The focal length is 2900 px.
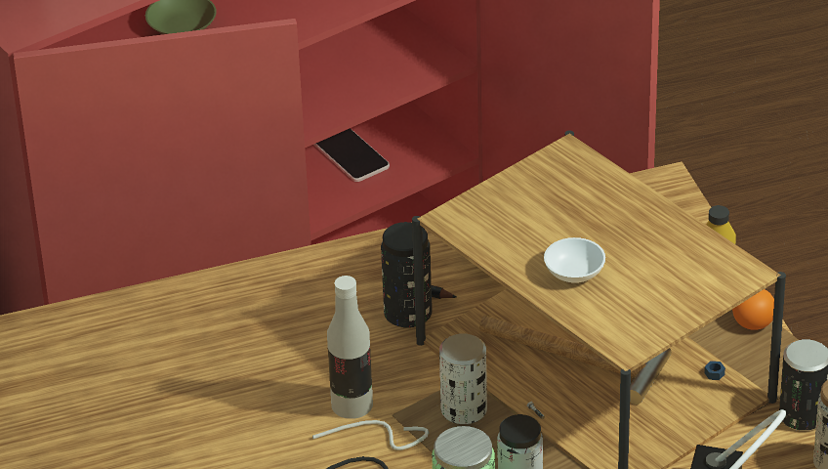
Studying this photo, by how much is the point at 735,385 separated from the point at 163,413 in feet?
2.70

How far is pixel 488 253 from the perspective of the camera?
405.1 centimetres

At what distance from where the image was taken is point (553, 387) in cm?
417.2

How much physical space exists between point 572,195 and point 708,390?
13.41 inches

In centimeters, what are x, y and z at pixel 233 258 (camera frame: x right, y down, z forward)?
(-29.1, 3.9, 468.8)

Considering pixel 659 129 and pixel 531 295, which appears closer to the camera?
pixel 531 295

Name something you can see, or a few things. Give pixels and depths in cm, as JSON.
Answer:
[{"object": "bowl", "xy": [574, 259], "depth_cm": 403.0}]

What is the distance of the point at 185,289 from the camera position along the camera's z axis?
437.3 centimetres

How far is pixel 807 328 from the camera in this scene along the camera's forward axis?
212.18 inches

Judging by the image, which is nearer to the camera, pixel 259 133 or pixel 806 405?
pixel 806 405

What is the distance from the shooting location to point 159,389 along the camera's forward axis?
13.793 feet

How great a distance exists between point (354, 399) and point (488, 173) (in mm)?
1097

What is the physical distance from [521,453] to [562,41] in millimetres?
1011

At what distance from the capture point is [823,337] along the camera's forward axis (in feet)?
17.62

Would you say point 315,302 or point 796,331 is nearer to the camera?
point 315,302

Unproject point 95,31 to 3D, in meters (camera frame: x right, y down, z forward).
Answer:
(-0.524, -0.333, 4.762)

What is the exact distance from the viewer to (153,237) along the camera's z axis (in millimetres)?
4633

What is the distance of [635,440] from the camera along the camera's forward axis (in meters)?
4.08
